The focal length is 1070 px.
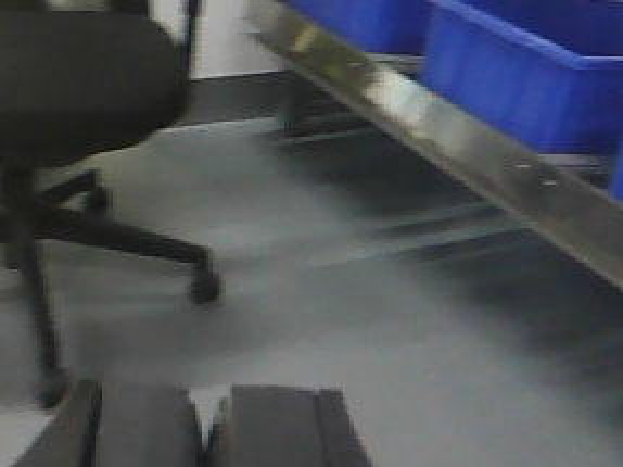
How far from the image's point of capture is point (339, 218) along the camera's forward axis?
2092mm

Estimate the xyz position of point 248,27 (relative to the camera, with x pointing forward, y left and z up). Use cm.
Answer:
(221.8, 12.9, 42.6)

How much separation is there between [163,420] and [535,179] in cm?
148.5

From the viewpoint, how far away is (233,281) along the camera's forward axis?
1.836m

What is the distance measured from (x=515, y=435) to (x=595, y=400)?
17.4 centimetres

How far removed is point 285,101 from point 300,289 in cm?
69.4

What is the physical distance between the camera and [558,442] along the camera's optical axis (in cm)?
156.9

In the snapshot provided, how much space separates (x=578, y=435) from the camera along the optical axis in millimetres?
1586

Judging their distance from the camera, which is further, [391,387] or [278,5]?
[278,5]

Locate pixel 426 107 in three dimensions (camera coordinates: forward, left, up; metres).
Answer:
(1.745, -0.181, 0.200)

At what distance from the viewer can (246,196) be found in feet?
6.974

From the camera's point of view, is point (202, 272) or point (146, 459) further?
point (202, 272)

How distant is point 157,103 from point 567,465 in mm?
740

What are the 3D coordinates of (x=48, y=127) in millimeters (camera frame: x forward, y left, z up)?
(1315, 326, 133)

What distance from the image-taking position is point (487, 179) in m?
1.635

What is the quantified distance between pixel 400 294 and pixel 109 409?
1.764 metres

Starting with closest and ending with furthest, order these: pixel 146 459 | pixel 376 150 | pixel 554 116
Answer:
pixel 146 459, pixel 554 116, pixel 376 150

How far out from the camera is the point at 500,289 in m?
1.923

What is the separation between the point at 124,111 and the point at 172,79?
10.8 centimetres

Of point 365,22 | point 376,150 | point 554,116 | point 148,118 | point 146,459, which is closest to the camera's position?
point 146,459

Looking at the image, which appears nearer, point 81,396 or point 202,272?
point 81,396

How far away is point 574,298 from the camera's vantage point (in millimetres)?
1928

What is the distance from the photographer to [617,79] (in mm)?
1560
